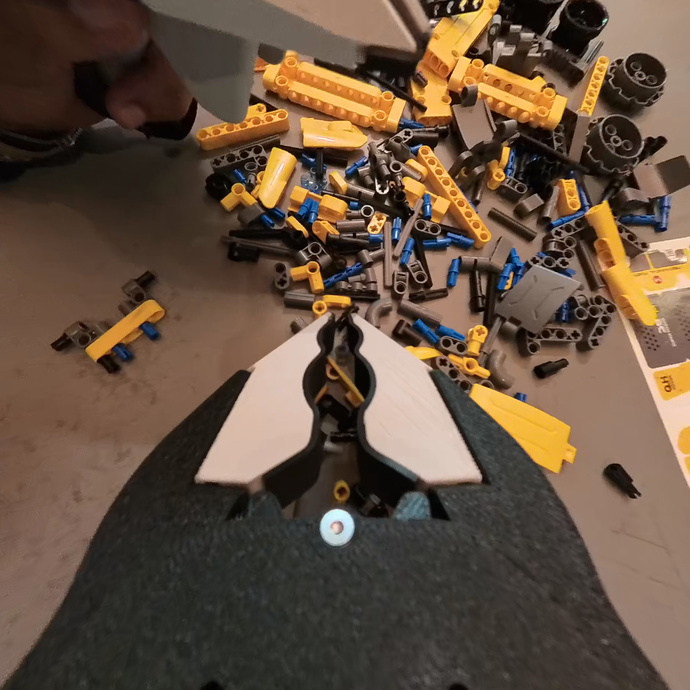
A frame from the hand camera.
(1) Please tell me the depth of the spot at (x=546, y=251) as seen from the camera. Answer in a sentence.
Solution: I'd say 6.7 inches.
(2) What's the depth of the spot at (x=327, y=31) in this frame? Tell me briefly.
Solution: Roughly 2.6 inches from the viewpoint.
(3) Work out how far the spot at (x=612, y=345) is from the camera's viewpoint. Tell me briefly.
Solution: 6.6 inches, roughly.
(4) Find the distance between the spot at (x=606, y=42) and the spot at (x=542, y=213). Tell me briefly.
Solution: About 6.6 inches apart.
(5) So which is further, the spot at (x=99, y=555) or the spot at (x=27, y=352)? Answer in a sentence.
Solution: It would be the spot at (x=27, y=352).
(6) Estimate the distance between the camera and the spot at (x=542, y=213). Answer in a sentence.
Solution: The camera is 6.9 inches from the spot at (x=542, y=213).
